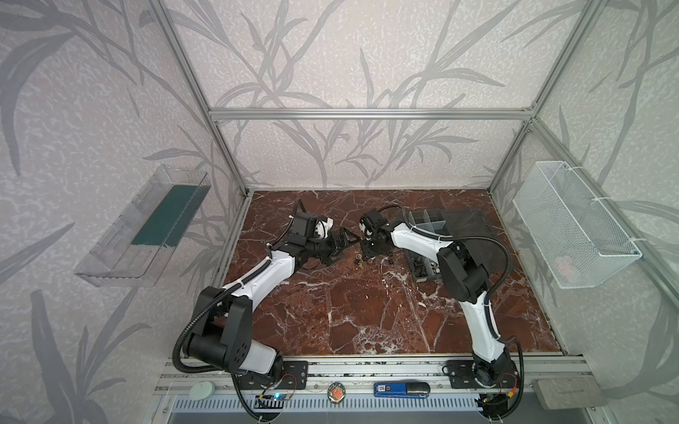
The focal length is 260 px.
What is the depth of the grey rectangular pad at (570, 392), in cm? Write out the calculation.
Endpoints: (536, 394), (603, 391)
Physical span: about 17.6 cm
Span in the image = sqrt((603 - 536)^2 + (394 - 391)^2) = 67 px
Distance = focal length * physical span / span in the image = 260 * 17.6 / 67 = 68.3 cm
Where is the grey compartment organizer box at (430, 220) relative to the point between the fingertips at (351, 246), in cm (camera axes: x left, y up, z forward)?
-31.5, 7.8, 20.3
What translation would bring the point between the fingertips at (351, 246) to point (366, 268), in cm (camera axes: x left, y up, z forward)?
-5.5, -10.0, 13.3
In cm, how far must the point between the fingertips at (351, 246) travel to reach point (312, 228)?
18.2
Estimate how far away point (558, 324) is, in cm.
87.8
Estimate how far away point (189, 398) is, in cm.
71.0
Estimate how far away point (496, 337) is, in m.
0.622
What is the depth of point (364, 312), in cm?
87.4
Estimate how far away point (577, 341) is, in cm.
80.5
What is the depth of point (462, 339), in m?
0.820
